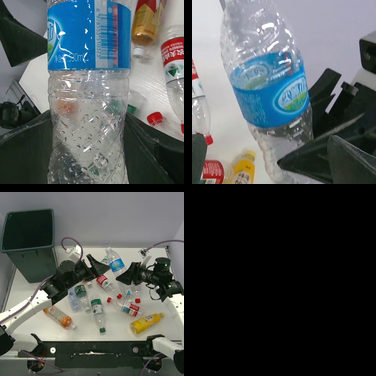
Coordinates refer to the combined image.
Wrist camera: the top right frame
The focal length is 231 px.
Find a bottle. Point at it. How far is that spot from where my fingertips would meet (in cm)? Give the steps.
Where the fingertips would meet: at (265, 138), depth ~ 14.9 cm
Bottle: at (270, 84), depth ~ 18.2 cm
Ahead = object depth - fingertip depth = 18.2 - 14.9 = 3.3 cm
Right of the fingertips ~ 0.2 cm
Down from the fingertips ~ -3.9 cm
Total distance = sqrt(ahead**2 + right**2 + down**2) = sqrt(3.3**2 + 0.2**2 + (-3.9)**2) = 5.1 cm
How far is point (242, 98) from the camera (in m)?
0.20
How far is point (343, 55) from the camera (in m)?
0.63
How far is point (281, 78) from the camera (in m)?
0.18
